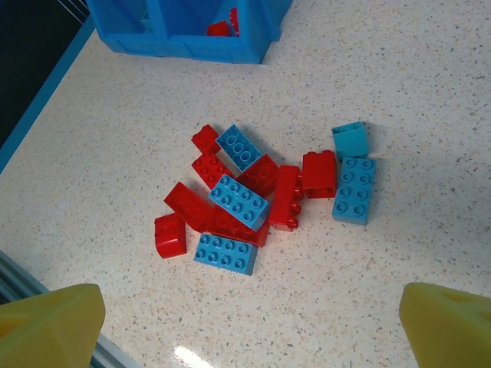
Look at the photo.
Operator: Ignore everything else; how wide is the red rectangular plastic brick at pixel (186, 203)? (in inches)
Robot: Approximately 1.3 in
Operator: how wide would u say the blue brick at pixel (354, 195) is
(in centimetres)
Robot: Approximately 3.1 cm
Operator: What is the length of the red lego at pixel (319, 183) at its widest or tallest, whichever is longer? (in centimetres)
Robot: Approximately 4.7 cm
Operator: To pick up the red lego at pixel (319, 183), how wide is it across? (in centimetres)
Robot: Approximately 3.2 cm
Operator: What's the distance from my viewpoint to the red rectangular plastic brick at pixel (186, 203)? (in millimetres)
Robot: Approximately 358 mm
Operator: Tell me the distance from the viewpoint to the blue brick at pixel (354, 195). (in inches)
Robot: Approximately 11.5 in
